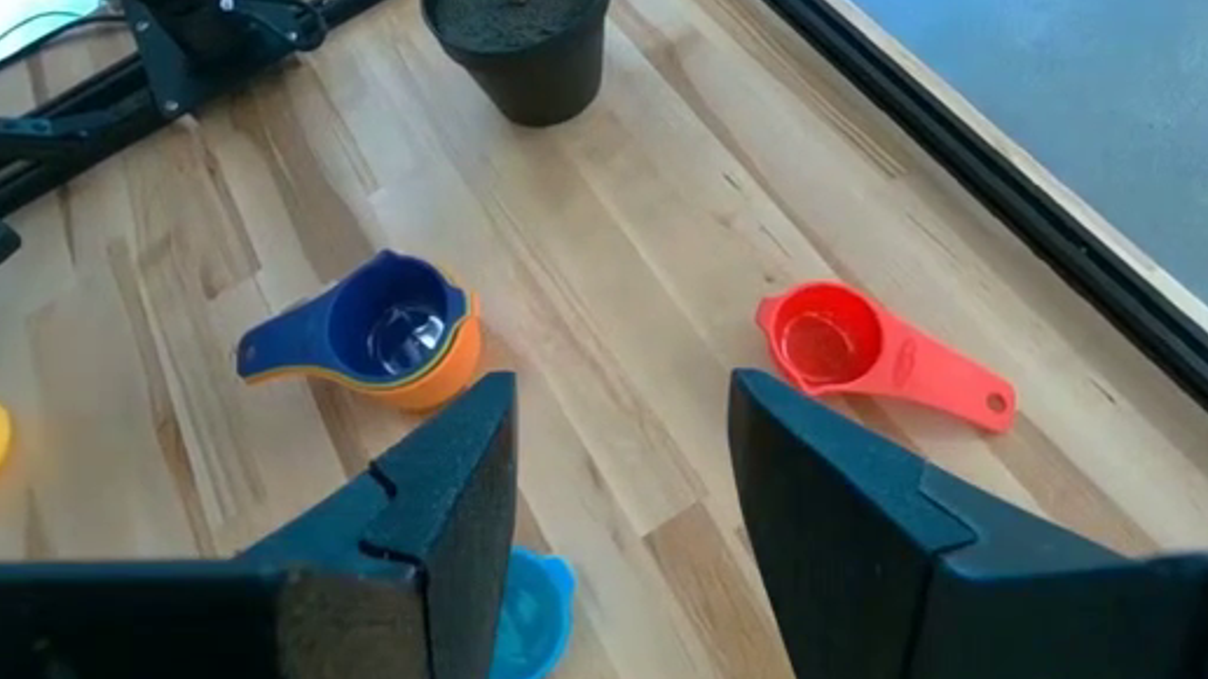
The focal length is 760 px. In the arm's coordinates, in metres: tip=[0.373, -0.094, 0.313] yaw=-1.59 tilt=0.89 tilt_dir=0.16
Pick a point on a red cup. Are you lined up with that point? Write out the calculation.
Red cup: pixel (850, 350)
Where the gripper would land if lowered vertically: (720, 613)
Offset right in the image ≈ 0.085 m
Offset up in the image ≈ 0.129 m
Image right, in the arm's axes = (cos(yaw), sin(yaw)) = (cos(-1.59), sin(-1.59)) = (-0.019, -1.000)
Image up, in the arm's axes = (-sin(yaw), cos(yaw)) = (1.000, -0.019)
Move = offset right * image right + offset up * image up = 0.085 * (-0.019, -1.000) + 0.129 * (1.000, -0.019) = (0.127, -0.087) m
New position = tip + move = (0.373, -0.094) + (0.127, -0.087) = (0.500, -0.181) m
Length of the move = sqrt(0.127^2 + (-0.087)^2) = 0.154 m
Lined up (within 0.02 m)? 0.154 >= 0.02, so no
